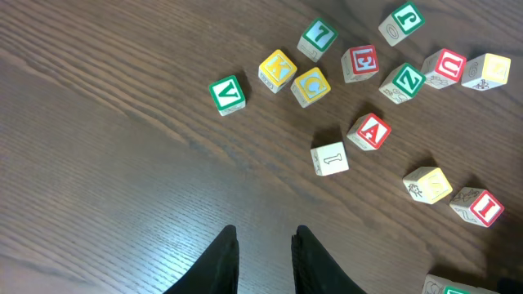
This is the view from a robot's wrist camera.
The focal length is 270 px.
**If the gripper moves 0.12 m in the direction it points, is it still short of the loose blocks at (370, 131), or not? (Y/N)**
Y

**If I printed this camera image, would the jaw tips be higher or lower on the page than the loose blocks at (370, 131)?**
lower

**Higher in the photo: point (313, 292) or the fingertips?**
the fingertips

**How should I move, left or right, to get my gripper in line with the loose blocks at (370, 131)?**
right

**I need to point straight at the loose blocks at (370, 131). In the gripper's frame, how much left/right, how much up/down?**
right: 0.114 m and down: 0.037 m

